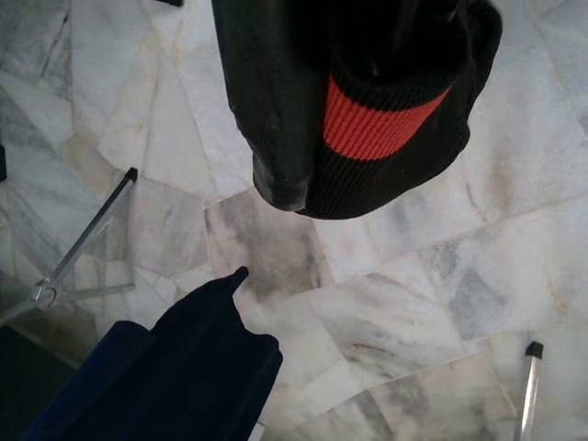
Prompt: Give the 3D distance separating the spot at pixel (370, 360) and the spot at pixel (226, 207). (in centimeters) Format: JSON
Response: {"value_cm": 54.7}

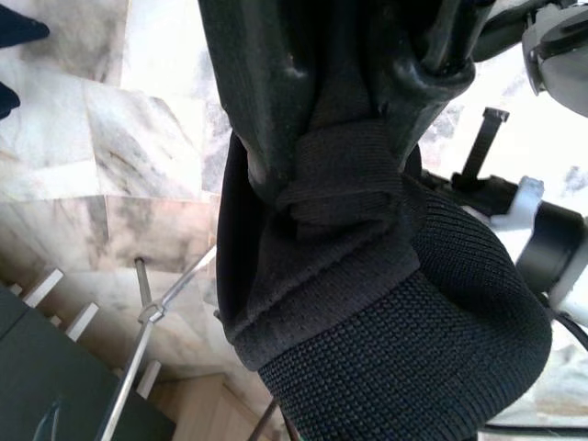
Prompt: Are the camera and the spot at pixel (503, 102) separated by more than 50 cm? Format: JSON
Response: {"value": true}

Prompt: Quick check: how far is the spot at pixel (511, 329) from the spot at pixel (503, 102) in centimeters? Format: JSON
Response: {"value_cm": 87.3}

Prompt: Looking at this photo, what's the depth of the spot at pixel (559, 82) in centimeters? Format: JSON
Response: {"value_cm": 35.8}

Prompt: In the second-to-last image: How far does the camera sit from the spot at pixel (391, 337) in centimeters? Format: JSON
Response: {"value_cm": 90.7}

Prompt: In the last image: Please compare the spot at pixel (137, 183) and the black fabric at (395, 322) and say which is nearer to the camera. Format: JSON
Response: {"value": "black fabric at (395, 322)"}

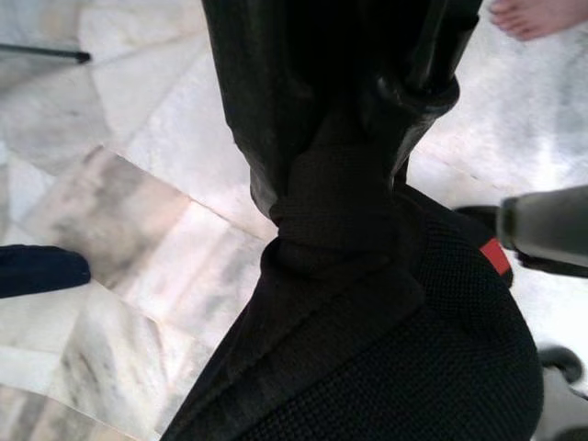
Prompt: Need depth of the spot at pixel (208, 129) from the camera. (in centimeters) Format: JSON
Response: {"value_cm": 81.7}

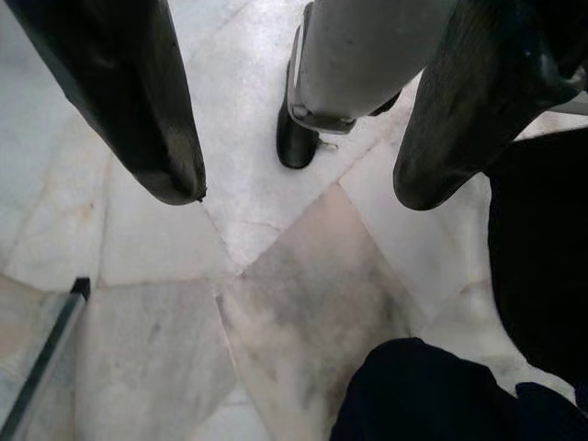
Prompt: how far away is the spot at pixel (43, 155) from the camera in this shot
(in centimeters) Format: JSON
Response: {"value_cm": 59.1}

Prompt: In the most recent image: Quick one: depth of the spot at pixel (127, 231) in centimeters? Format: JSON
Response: {"value_cm": 60.8}

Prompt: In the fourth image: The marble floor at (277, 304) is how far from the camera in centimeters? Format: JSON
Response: {"value_cm": 63.5}

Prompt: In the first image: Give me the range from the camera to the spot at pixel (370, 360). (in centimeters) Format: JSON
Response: {"value_cm": 96.1}

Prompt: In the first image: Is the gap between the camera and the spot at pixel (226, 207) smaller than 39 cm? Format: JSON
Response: {"value": false}

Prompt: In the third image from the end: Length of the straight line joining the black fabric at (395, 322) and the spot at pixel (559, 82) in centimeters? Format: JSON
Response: {"value_cm": 41.1}

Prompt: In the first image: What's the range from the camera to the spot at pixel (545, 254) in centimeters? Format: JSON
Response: {"value_cm": 70.3}

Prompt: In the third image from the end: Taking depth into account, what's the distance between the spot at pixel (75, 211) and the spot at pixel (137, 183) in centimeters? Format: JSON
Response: {"value_cm": 26.1}

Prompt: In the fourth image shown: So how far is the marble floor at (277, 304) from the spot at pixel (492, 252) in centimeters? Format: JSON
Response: {"value_cm": 39.4}

